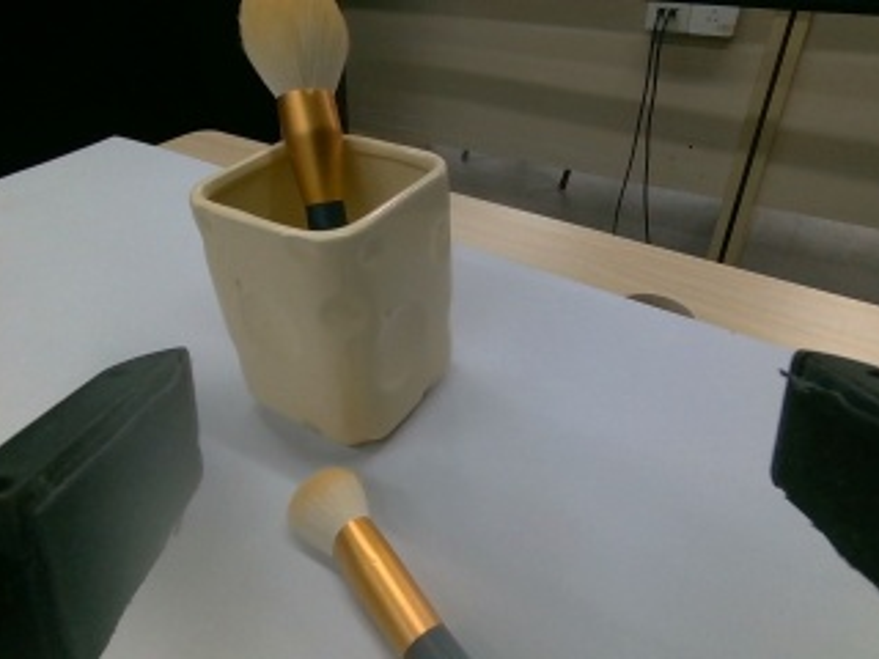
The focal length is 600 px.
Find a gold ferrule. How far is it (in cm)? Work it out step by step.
Position in the image: (377, 575)
Endpoints: (359, 599), (405, 568)
Size in pixels = sqrt((405 - 359)**2 + (599 - 568)**2) = 55 px
Physical size ~ 1.9 cm
Depth = focal length * physical size / size in pixels = 600 * 1.9 / 55 = 20.7 cm
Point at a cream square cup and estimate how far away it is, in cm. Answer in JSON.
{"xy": [330, 295], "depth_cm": 20.6}
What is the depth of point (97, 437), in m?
0.07
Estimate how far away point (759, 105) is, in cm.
121.5
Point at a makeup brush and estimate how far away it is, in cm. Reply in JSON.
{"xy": [330, 525], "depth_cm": 21.1}
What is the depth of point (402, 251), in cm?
22.0
